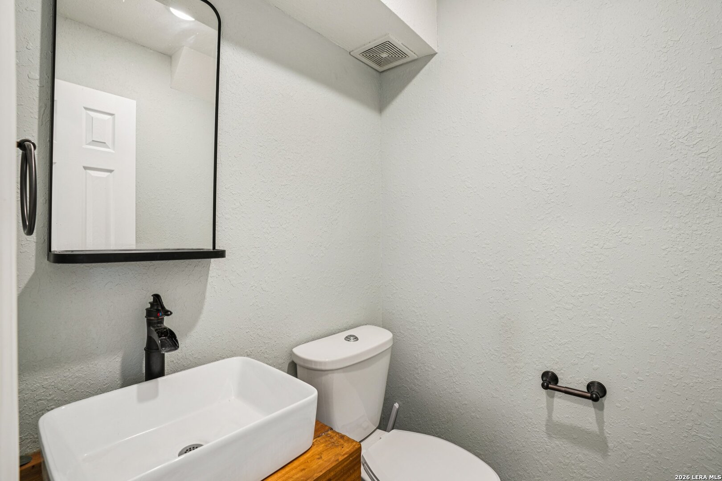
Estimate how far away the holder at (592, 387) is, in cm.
118.8
